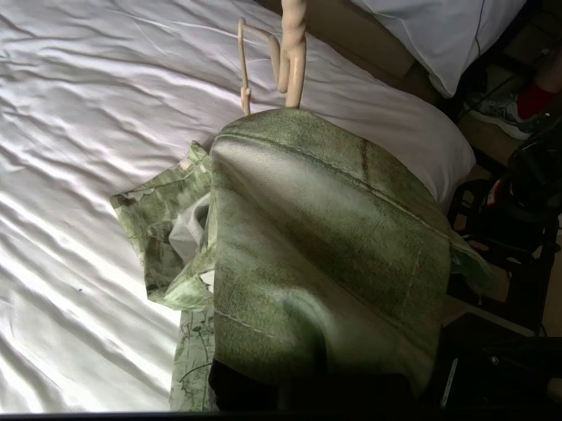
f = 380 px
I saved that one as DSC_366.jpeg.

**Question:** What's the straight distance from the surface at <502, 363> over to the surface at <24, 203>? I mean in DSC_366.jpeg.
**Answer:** 54.0 centimetres.

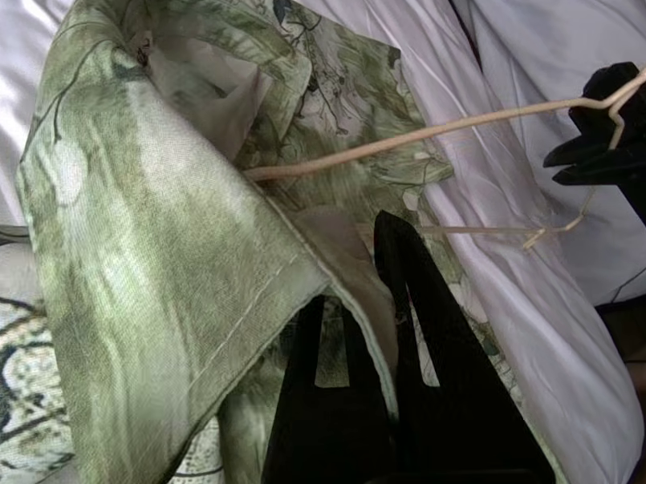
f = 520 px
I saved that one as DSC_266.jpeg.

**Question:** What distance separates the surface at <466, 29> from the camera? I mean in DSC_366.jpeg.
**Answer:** 108.0 centimetres.

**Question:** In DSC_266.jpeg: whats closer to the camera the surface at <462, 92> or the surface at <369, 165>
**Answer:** The surface at <369, 165>.

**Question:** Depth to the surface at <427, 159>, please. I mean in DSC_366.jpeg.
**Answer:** 62.9 centimetres.

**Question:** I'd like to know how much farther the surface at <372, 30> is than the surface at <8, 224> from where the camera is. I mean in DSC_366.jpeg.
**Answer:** 79.3 centimetres.

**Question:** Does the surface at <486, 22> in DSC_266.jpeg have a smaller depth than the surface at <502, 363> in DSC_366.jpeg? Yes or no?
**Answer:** No.

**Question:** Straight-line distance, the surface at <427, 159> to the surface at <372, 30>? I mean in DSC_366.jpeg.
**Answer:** 79.6 centimetres.

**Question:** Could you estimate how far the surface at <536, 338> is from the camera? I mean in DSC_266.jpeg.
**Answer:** 51.6 centimetres.

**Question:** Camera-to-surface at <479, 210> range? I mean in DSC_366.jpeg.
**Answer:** 59.6 centimetres.

